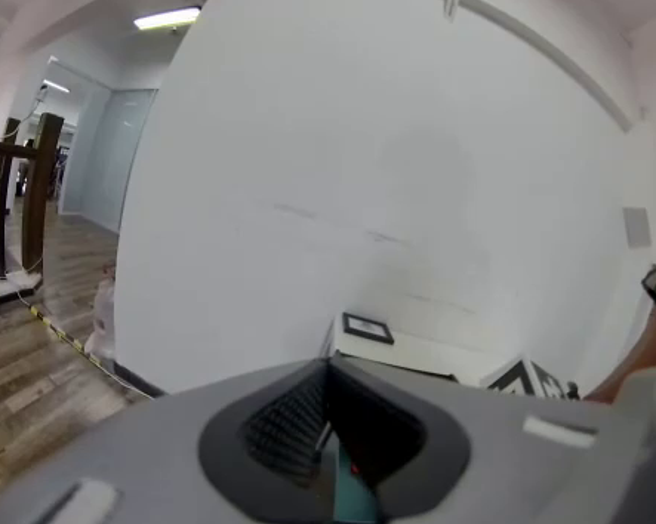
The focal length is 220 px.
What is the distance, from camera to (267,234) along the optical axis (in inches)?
27.65

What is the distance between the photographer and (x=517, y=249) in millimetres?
687

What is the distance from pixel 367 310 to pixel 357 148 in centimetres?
52.5

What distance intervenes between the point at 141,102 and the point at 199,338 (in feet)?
14.42

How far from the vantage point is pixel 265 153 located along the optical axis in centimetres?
66.1

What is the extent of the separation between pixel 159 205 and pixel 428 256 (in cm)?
98.2

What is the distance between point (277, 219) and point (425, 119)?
1.951 ft

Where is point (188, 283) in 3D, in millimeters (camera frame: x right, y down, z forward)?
(-512, 83, 737)

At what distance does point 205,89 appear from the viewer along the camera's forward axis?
626 millimetres

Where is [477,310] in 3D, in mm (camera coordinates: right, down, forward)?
(543, 178, 724)

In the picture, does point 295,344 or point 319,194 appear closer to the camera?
point 319,194

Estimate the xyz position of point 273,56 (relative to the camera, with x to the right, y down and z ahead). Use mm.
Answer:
(-188, -730, 602)

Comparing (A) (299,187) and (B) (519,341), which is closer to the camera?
(A) (299,187)

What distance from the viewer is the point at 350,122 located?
638 millimetres

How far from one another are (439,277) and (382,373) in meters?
0.71

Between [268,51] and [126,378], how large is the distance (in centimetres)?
161.5

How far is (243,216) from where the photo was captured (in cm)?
69.6

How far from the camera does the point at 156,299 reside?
2.471ft

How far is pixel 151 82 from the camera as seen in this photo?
96.65 inches

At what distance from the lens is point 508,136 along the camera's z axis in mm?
622

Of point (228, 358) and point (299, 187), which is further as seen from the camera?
point (228, 358)
